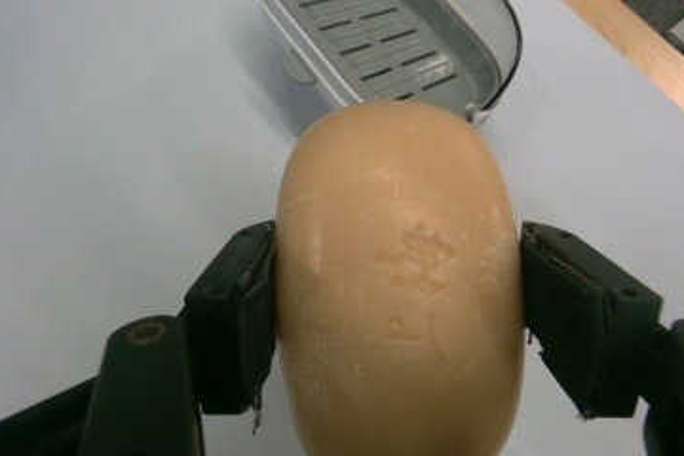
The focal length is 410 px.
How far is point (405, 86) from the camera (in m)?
0.18
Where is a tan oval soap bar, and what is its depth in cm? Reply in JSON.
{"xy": [401, 295], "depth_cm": 7.7}
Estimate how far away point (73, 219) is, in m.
0.19
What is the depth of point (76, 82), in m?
0.21
